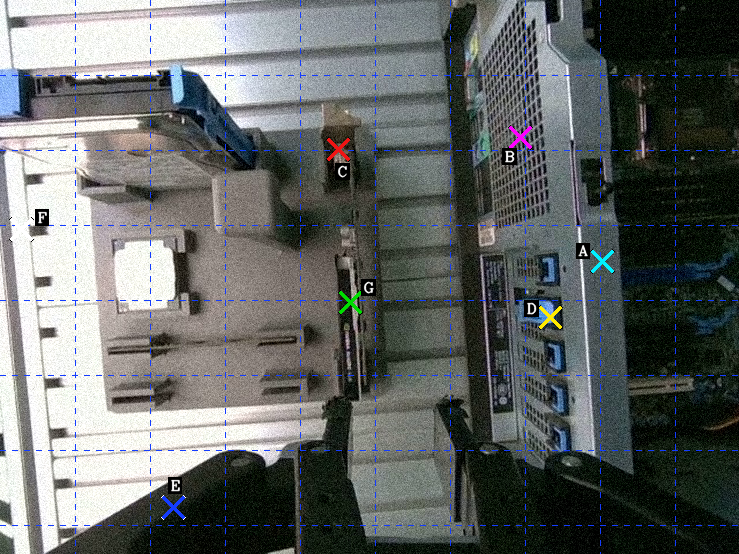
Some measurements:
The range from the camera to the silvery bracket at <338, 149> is 268 millimetres.
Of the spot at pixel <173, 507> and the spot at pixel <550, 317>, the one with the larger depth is the spot at pixel <550, 317>.
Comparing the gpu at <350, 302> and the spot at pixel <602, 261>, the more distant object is the gpu at <350, 302>.
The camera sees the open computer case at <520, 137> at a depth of 241 millimetres.
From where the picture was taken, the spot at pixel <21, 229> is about 352 millimetres away.
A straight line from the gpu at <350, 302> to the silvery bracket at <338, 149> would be 91 millimetres long.
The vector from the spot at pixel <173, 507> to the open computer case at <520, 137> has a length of 229 millimetres.
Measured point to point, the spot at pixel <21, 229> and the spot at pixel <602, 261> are 405 millimetres apart.
